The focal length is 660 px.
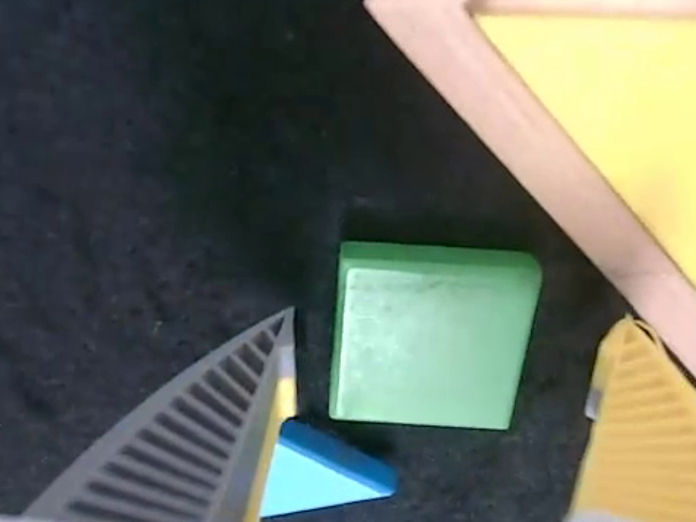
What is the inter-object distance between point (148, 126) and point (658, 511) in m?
0.092

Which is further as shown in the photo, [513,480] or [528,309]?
[513,480]

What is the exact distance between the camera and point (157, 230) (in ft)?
0.389

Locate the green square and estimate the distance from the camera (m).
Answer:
(433, 335), 0.121 m

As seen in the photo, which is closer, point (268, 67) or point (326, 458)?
point (268, 67)

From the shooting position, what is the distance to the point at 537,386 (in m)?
0.136

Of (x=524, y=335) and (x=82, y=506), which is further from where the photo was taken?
(x=524, y=335)

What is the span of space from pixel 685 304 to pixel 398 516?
76 millimetres

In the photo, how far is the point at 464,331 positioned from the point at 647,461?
39 millimetres

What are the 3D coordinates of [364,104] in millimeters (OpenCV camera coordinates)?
(3, -26, 109)

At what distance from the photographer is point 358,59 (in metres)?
0.105

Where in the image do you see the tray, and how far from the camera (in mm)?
[541, 163], 109 mm

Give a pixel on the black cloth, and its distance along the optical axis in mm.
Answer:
[103, 148], 112 mm

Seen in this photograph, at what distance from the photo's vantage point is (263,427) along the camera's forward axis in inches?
4.24

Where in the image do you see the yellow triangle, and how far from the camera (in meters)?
(674, 133), 0.110 meters

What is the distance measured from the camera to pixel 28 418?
0.138 m

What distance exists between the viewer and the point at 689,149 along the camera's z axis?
0.111 meters

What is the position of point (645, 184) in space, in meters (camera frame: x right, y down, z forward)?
(0.050, -0.013, 0.113)

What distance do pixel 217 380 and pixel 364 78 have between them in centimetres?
5.4

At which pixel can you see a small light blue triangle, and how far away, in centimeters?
(323, 470), 13.4 centimeters

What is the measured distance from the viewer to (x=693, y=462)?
0.089 metres

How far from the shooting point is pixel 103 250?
12.0 centimetres
